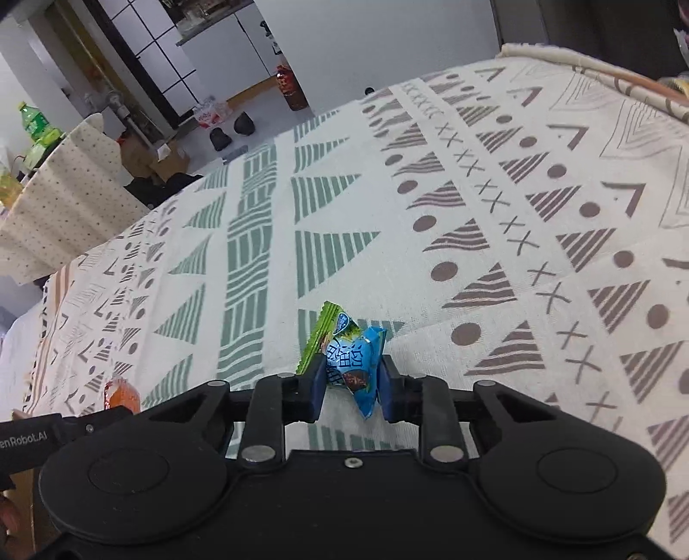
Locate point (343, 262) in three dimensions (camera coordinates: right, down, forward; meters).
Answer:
(-0.008, -0.016, 0.246)

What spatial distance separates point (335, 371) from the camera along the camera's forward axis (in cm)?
13.0

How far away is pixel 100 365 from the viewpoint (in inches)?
12.43

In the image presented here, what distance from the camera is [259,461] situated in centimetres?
5.3

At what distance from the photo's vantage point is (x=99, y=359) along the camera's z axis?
32.6 cm

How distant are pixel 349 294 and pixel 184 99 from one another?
3.315m

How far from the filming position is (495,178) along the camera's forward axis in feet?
0.771

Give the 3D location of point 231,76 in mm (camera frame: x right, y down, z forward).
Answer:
(-956, -1630, 2006)

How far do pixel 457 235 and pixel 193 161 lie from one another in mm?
2123

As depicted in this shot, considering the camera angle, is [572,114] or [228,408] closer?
[228,408]

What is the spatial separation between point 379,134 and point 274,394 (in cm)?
31.4

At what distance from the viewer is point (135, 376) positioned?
266mm

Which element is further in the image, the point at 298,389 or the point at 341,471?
the point at 298,389

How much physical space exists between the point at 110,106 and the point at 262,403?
10.717 feet

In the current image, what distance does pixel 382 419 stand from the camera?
171 millimetres

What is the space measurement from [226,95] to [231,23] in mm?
638

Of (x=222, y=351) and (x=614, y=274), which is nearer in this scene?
(x=614, y=274)

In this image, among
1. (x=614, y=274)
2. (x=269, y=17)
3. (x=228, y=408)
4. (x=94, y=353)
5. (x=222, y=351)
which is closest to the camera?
(x=228, y=408)

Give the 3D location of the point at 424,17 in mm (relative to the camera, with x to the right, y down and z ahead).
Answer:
(293, -1091, 955)

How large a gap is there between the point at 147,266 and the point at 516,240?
438 mm

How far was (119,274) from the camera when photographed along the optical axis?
0.428 metres

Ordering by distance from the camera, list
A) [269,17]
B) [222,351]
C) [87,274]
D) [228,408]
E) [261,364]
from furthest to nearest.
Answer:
[269,17] > [87,274] > [222,351] > [261,364] > [228,408]

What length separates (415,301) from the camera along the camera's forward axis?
0.670ft
